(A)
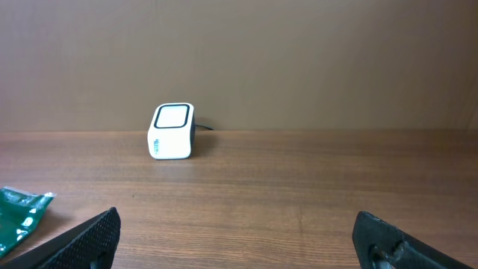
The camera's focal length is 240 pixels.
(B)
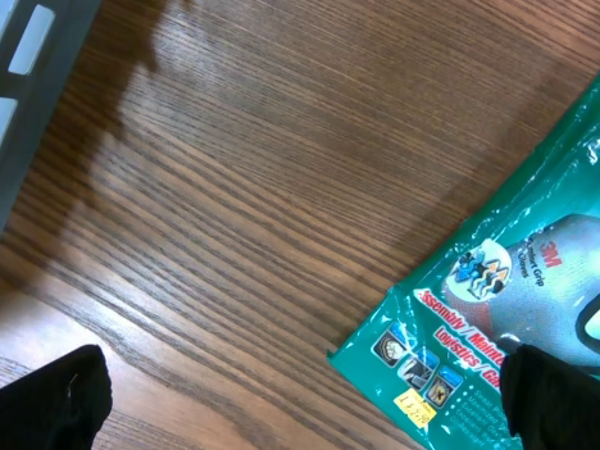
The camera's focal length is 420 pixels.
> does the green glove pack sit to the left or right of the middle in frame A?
left
